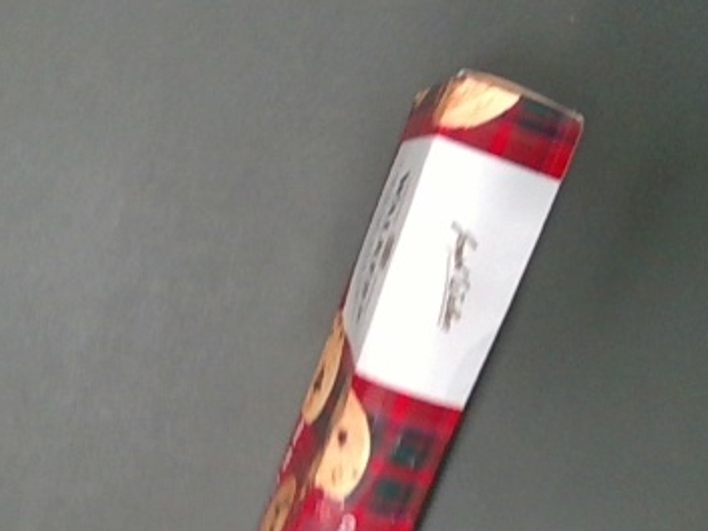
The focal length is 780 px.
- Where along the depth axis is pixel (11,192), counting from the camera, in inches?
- 12.2 inches, roughly.
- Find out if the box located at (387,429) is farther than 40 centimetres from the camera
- No.
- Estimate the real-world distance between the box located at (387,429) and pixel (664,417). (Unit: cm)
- Just about 15.7 centimetres.
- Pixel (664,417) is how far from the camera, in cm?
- It's 32.9 centimetres away.
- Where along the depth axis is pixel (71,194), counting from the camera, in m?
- Looks like 0.311 metres.
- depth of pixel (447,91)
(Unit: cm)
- Pixel (447,91) sits about 23.3 centimetres away.
